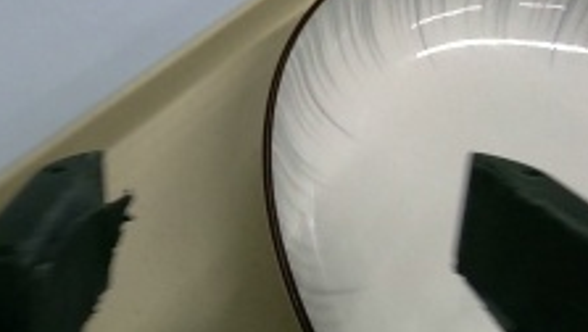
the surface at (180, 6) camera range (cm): 19.8
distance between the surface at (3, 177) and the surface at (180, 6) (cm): 9.1
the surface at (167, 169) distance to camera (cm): 16.0
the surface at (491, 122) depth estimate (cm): 19.9
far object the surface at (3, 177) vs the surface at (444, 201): surface at (444, 201)
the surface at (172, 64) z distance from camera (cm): 16.6
